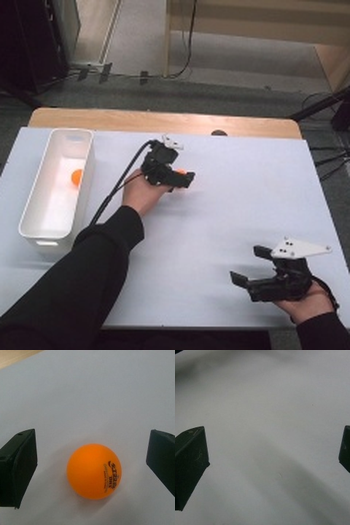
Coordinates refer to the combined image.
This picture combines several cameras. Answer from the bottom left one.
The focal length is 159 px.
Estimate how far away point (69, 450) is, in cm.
14.8
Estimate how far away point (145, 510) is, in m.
0.127
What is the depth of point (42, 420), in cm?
16.2
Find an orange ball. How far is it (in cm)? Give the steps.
Location: (94, 471)
Edges: (94, 443), (94, 499)
Apparent size = 499 - 443 = 56 px
Real size ~ 3.9 cm
Distance from the camera = focal length * real size / apparent size = 159 * 3.9 / 56 = 11.1 cm
